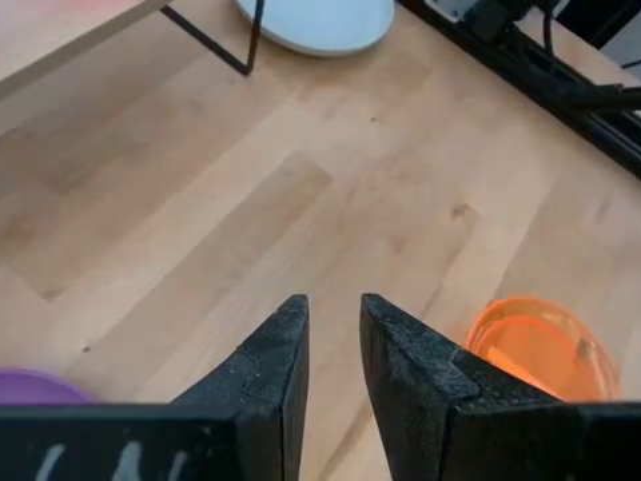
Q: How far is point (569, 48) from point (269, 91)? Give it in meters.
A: approximately 0.449 m
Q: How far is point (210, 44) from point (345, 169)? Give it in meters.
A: approximately 0.195 m
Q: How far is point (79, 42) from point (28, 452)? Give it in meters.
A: approximately 0.268 m
